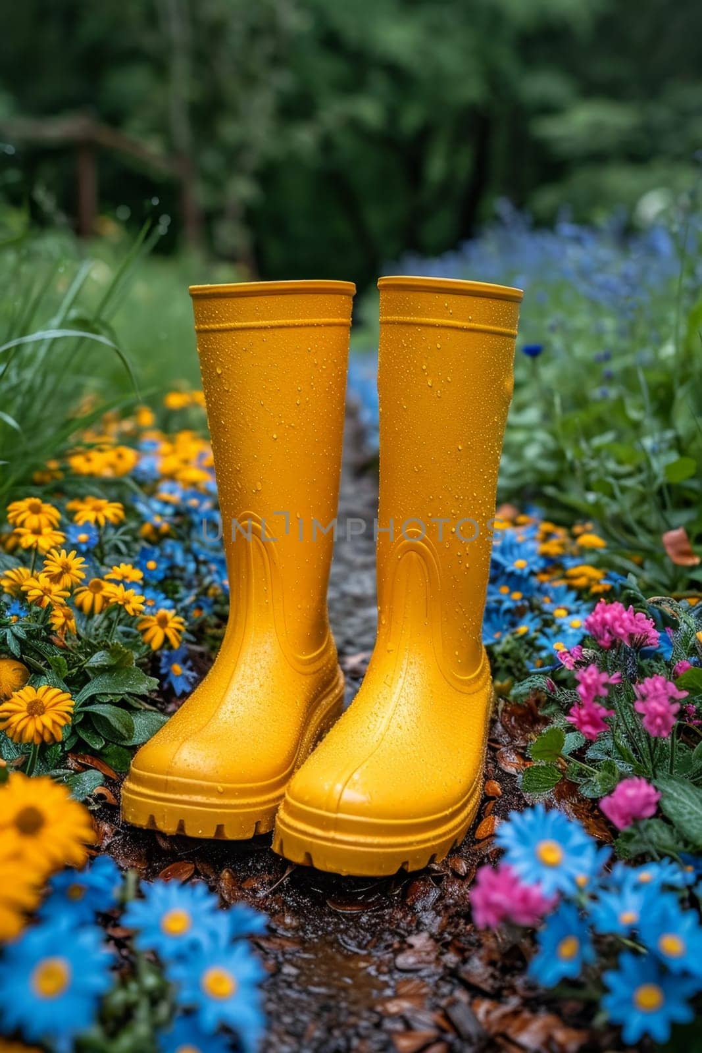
(1) Planning a pinch grasp on the pink flower @ x=505, y=898: how wide is it? Tell me briefly.
Solution: A grasp on the pink flower @ x=505, y=898 requires a jaw opening of about 3.7 centimeters.
(2) What's the overall length of the yellow rubber boot @ x=421, y=594? Tell me briefly.
Solution: The longest visible dimension of the yellow rubber boot @ x=421, y=594 is 36.9 centimeters.
